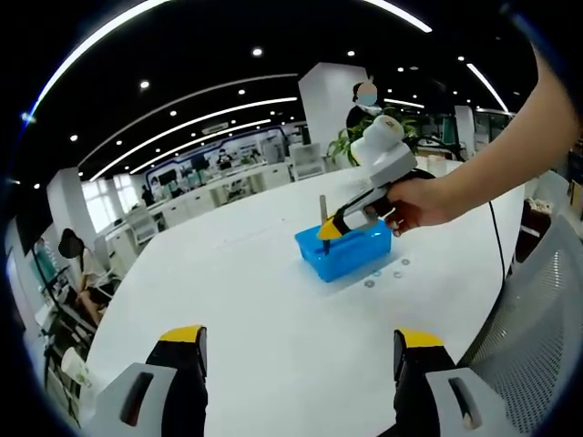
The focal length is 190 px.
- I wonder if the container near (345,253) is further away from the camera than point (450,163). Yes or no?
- No
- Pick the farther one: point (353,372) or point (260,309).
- Point (260,309)
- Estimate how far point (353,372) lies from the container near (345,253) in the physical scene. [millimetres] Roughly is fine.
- 187mm
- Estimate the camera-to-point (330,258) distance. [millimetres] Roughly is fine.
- 299mm
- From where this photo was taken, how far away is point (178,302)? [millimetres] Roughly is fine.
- 338mm
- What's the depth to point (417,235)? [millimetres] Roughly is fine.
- 385mm
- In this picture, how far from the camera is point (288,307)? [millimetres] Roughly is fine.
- 291mm
